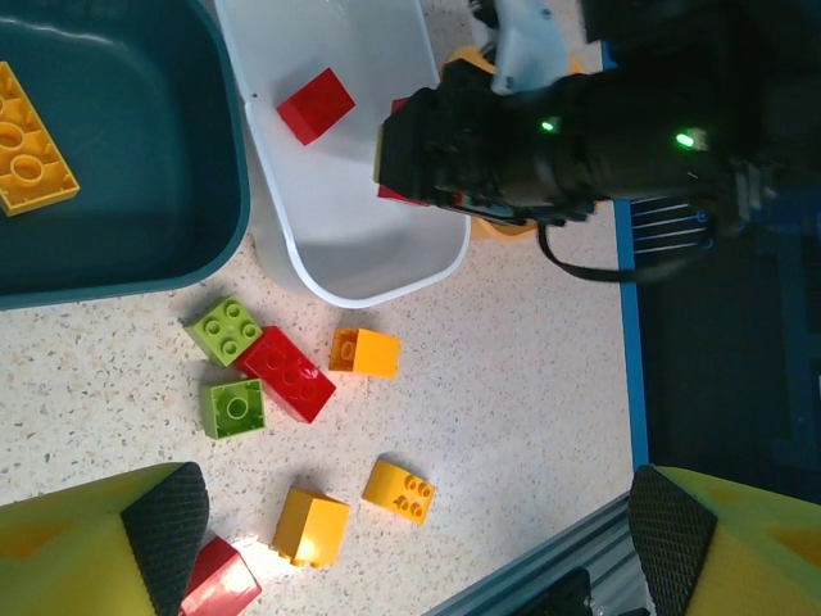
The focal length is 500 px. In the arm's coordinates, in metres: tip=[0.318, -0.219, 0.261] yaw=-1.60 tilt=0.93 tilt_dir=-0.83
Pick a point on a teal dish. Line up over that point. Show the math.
Teal dish: pixel (154, 244)
Going straight down, the gripper lands at: (108, 406)
Gap right in the image ≈ 0.016 m
Gap up in the image ≈ 0.094 m
Image right, in the arm's axes = (cos(yaw), sin(yaw)) = (cos(-1.60), sin(-1.60)) = (-0.029, -1.000)
Image up, in the arm's axes = (-sin(yaw), cos(yaw)) = (1.000, -0.029)
Move = gap right · image right + gap up · image up = 0.016 · (-0.029, -1.000) + 0.094 · (1.000, -0.029) = (0.094, -0.019) m
New position = tip + move = (0.318, -0.219) + (0.094, -0.019) = (0.412, -0.238) m
Length of the move = √(0.094² + (-0.019)²) = 0.096 m
Lined up already (within 0.02 m)? 0.096 ≥ 0.02, so no
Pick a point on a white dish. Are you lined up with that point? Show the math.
White dish: pixel (347, 218)
Going straight down, the gripper lands at: (108, 406)
Gap right in the image ≈ 0.152 m
Gap up in the image ≈ 0.136 m
Image right, in the arm's axes = (cos(yaw), sin(yaw)) = (cos(-1.60), sin(-1.60)) = (-0.029, -1.000)
Image up, in the arm's axes = (-sin(yaw), cos(yaw)) = (1.000, -0.029)
Move = gap right · image right + gap up · image up = 0.152 · (-0.029, -1.000) + 0.136 · (1.000, -0.029) = (0.132, -0.156) m
New position = tip + move = (0.318, -0.219) + (0.132, -0.156) = (0.450, -0.375) m
Length of the move = √(0.132² + (-0.156)²) = 0.204 m
Lined up (within 0.02 m)? 0.204 ≥ 0.02, so no
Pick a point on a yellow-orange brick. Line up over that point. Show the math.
Yellow-orange brick: pixel (28, 140)
Going straight down, the gripper lands at: (108, 406)
Gap right in the image ≈ -0.048 m
Gap up in the image ≈ 0.131 m
Image right, in the arm's axes = (cos(yaw), sin(yaw)) = (cos(-1.60), sin(-1.60)) = (-0.029, -1.000)
Image up, in the arm's axes = (-sin(yaw), cos(yaw)) = (1.000, -0.029)
Move = gap right · image right + gap up · image up = -0.048 · (-0.029, -1.000) + 0.131 · (1.000, -0.029) = (0.132, 0.044) m
New position = tip + move = (0.318, -0.219) + (0.132, 0.044) = (0.450, -0.175) m
Length of the move = √(0.132² + 0.044²) = 0.139 m
Lined up already (within 0.02 m)? 0.139 ≥ 0.02, so no
